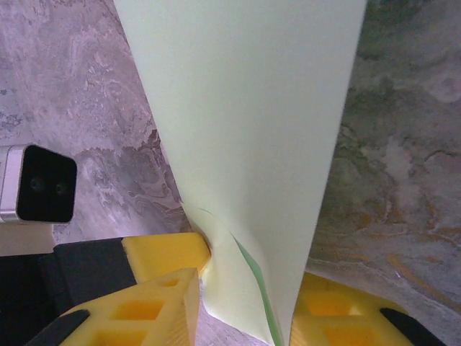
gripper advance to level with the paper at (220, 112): 0.02 m
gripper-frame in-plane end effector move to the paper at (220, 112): 0.00 m to the left, 0.05 m up
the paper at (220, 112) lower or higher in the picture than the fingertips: higher
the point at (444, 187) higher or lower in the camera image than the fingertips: higher
